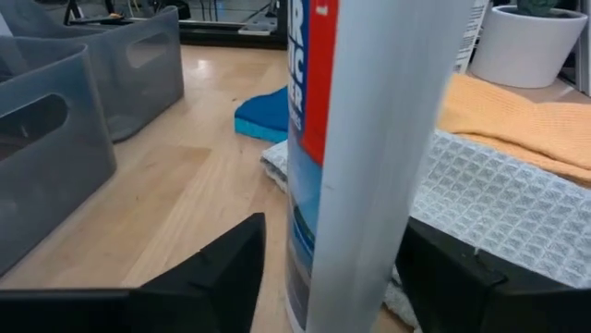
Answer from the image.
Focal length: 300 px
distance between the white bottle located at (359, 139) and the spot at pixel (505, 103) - 0.26 meters
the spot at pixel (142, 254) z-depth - 0.16 meters
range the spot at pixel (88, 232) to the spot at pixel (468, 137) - 0.23 meters
